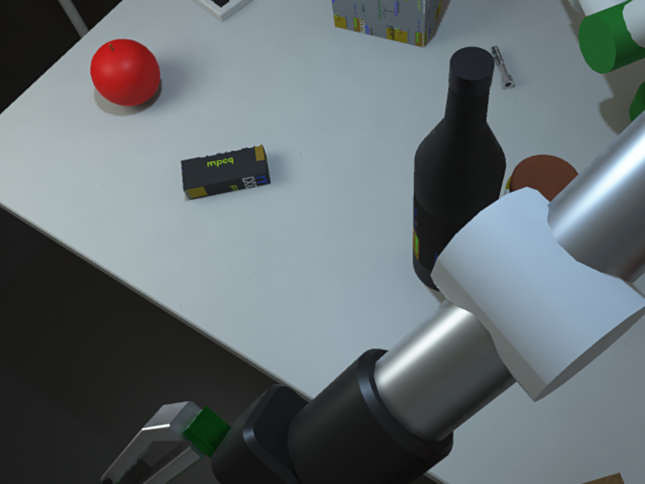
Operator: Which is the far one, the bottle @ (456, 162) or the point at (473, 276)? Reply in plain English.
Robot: That's the bottle @ (456, 162).
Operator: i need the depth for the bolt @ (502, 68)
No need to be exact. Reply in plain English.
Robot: 31 inches or so.
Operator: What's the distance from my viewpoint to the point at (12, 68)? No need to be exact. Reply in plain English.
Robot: About 71 inches from the camera.
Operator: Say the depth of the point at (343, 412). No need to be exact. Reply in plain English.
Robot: Its depth is about 10 inches.
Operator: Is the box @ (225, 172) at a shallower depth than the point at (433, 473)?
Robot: no
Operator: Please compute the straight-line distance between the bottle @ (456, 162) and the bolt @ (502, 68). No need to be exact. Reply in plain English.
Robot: It comes to 14 inches.
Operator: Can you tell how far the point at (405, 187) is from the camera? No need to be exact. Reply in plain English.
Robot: Its depth is about 29 inches.
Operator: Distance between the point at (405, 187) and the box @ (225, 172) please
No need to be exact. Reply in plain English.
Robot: Just about 8 inches.
